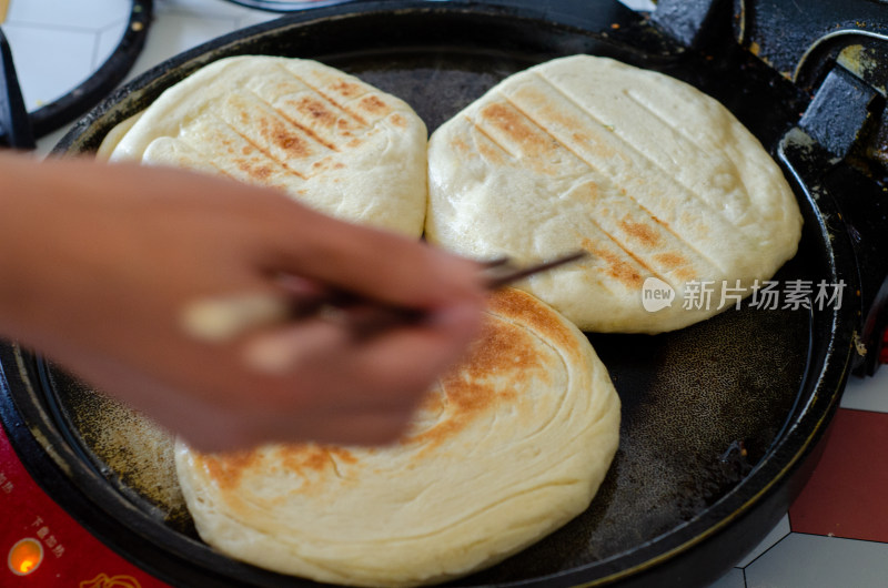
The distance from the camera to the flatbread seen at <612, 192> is 45.0 centimeters.
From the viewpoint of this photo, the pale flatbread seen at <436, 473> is 36.9 centimeters away.
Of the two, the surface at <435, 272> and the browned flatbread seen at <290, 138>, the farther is the browned flatbread seen at <290, 138>.
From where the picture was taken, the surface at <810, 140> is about 48.2 centimeters away.
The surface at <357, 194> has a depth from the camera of 43.9 centimeters.
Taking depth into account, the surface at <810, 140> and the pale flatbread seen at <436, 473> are 23.2 centimeters apart.
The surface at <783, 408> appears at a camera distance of 41.8 centimeters.
